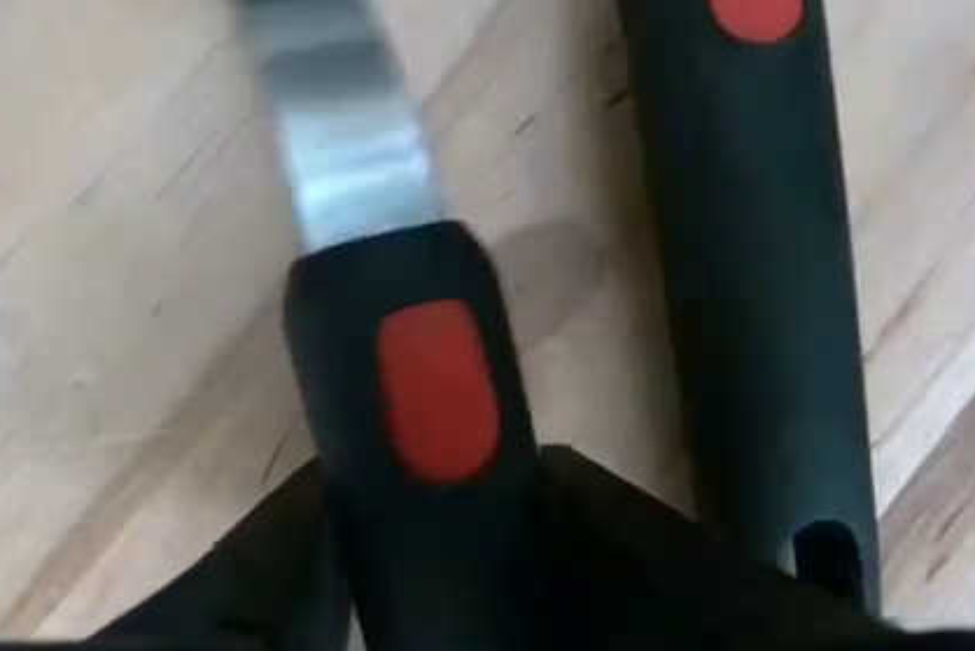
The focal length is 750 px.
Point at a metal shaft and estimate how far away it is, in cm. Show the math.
Position in the image: (309, 87)
Edges: (268, 89), (391, 54)
Span in pixels = sqrt((391 - 268)**2 + (89 - 54)**2) = 128 px
Real span ~ 1.6 cm
Distance = focal length * real span / span in pixels = 750 * 1.6 / 128 = 9.4 cm
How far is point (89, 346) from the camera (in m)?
0.108
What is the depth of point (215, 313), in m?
0.110
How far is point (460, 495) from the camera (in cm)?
8.0
